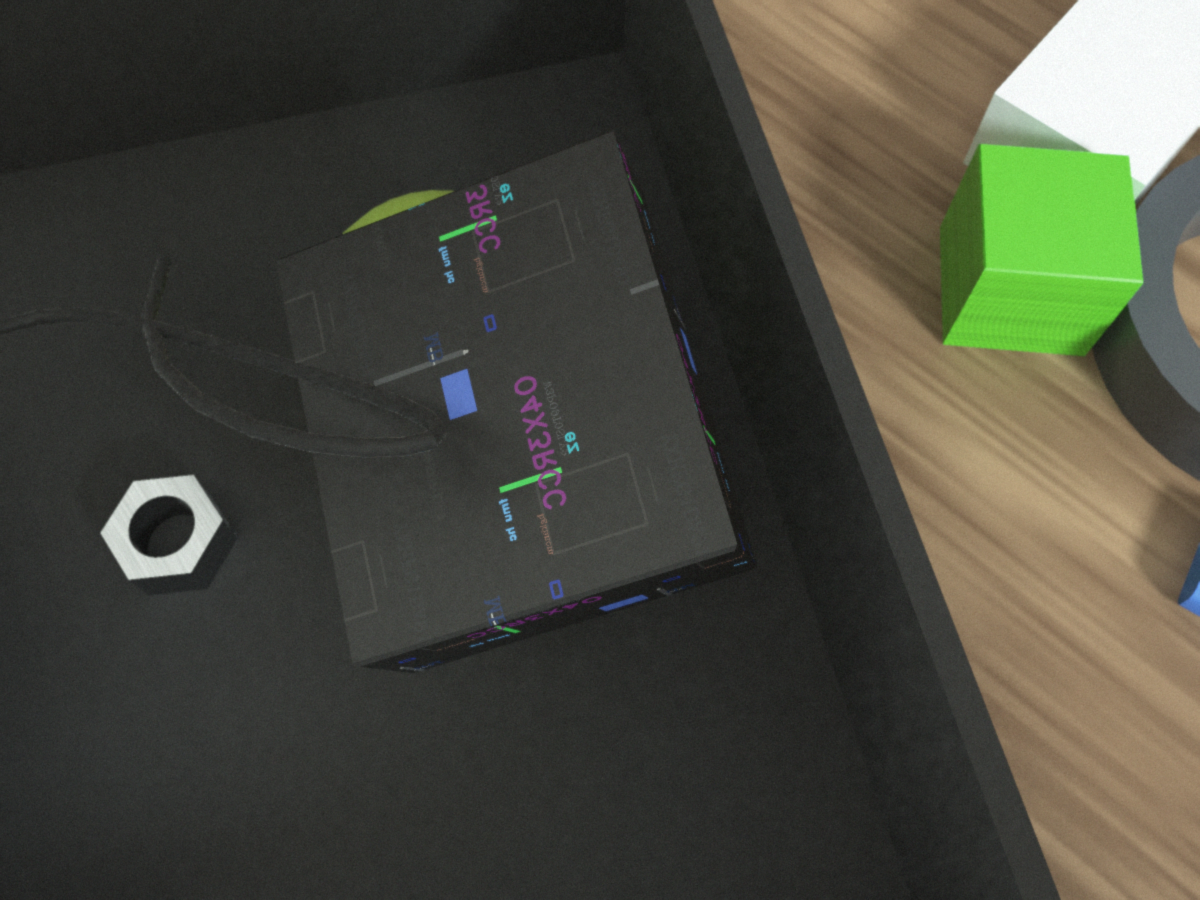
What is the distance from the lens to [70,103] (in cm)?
32.6

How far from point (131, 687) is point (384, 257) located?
5.11 inches

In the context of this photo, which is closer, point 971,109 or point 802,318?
point 802,318

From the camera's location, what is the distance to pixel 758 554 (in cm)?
29.6

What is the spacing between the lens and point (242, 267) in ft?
1.085

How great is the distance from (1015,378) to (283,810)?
220mm

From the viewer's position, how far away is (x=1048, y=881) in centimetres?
19.7

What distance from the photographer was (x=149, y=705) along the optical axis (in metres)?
0.281

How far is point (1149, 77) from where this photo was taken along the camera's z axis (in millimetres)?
322

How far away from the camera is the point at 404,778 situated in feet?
0.898

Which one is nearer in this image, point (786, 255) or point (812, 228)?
point (786, 255)

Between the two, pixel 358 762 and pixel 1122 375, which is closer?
pixel 358 762

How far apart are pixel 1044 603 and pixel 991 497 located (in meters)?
0.030

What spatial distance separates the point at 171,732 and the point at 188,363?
100 mm

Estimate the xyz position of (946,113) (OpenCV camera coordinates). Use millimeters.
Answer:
(106, -103, 356)

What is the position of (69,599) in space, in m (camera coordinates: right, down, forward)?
(-0.133, 0.038, 0.291)

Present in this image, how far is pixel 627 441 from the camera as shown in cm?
20.9
